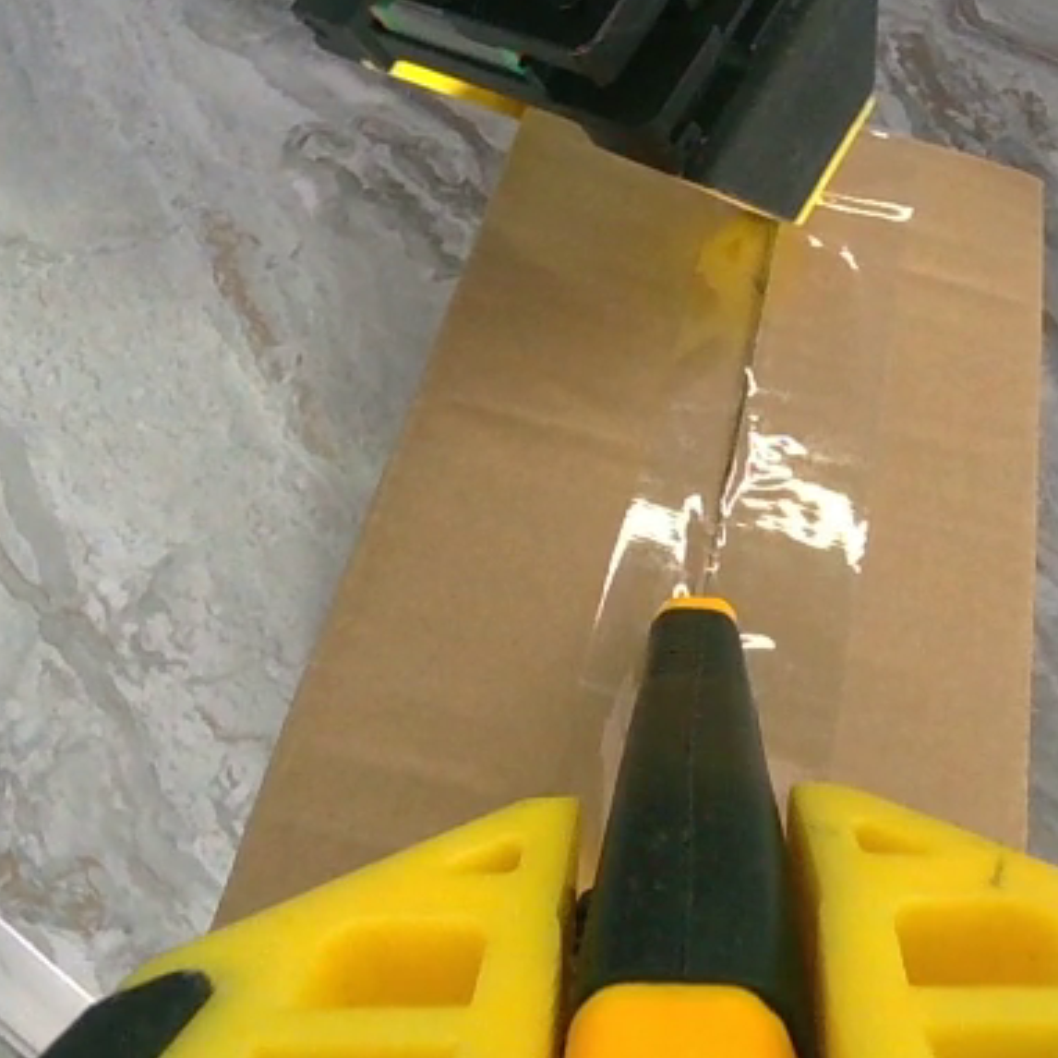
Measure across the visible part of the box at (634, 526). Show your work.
Real size ≈ 13.0 cm
Opposite edges: (370, 517), (1034, 541)
Size in the image = √((1034 − 370)² + (541 − 517)²) = 664 px
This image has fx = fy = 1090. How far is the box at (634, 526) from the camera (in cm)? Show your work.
Distance = focal length × real size ÷ size in the image = 1090 × 13.0 ÷ 664 = 21.3 cm
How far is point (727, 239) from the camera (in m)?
0.239
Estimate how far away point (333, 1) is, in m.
0.235
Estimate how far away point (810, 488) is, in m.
0.213
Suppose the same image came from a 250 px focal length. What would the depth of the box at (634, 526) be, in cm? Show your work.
Distance = focal length × real size ÷ size in the image = 250 × 13.0 ÷ 664 = 4.9 cm
